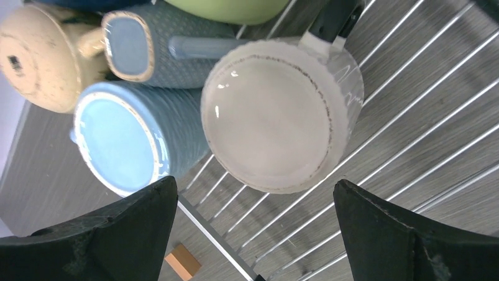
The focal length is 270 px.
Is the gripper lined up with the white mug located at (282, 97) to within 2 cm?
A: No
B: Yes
A
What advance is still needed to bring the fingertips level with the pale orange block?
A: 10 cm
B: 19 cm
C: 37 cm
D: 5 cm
D
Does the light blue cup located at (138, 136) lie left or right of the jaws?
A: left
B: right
A
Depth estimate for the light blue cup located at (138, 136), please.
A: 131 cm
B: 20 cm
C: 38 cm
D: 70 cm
B
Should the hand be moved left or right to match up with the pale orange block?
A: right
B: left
B
